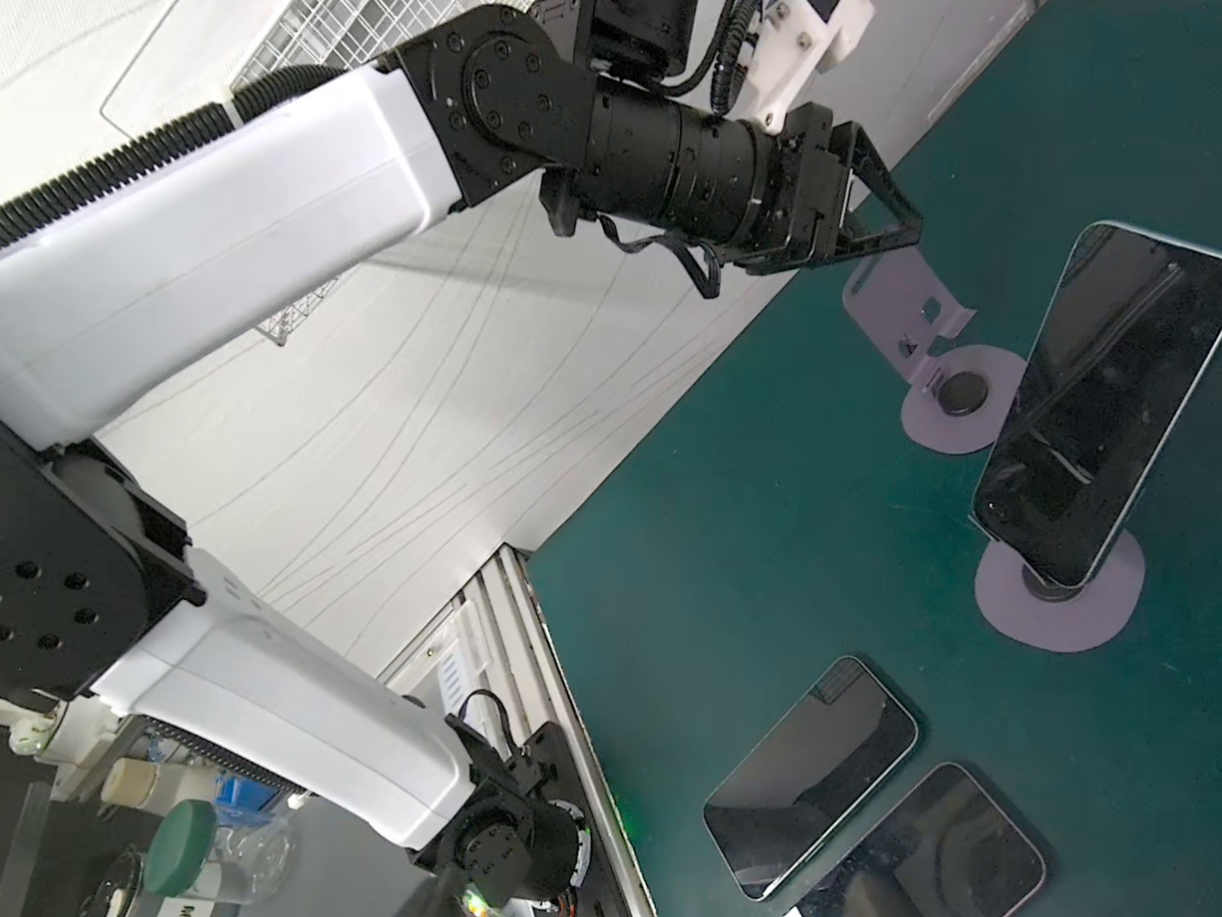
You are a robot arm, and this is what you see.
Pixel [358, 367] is 0.233 metres above the table.
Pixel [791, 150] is 0.226 metres above the table.
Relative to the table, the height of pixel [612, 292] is 0.107 metres.
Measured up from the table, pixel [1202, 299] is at 0.159 metres.
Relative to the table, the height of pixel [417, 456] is 0.141 metres.
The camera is 0.418 metres above the table.
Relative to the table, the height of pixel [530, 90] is 0.336 metres.
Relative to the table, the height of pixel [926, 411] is 0.000 metres.
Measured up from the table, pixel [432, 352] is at 0.195 metres.
